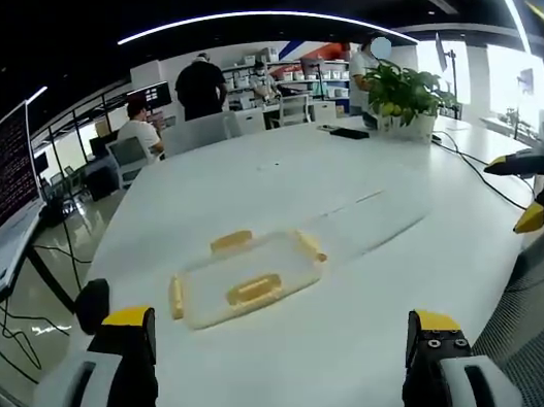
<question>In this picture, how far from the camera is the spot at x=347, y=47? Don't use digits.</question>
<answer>sixteen feet</answer>
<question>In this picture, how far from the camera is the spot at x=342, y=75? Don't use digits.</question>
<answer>sixteen feet</answer>
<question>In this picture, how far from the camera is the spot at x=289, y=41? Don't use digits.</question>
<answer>sixteen feet</answer>
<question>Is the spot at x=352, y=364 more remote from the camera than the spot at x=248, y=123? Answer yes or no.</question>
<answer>no</answer>
